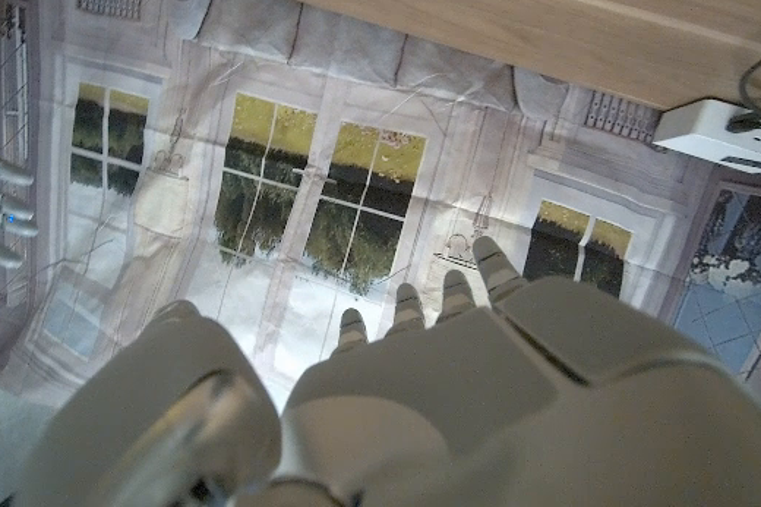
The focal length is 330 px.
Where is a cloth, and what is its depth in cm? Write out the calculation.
Pixel: (347, 47)
Endpoints: (297, 35), (398, 60)
Apparent size = √((398 − 297)² + (60 − 35)²) = 104 px
Physical size ≈ 17.9 cm
Depth = focal length × physical size ÷ apparent size = 330 × 17.9 ÷ 104 = 56.8 cm
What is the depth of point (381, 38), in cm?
54.0
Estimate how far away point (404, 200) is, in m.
0.523
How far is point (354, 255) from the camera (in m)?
0.532
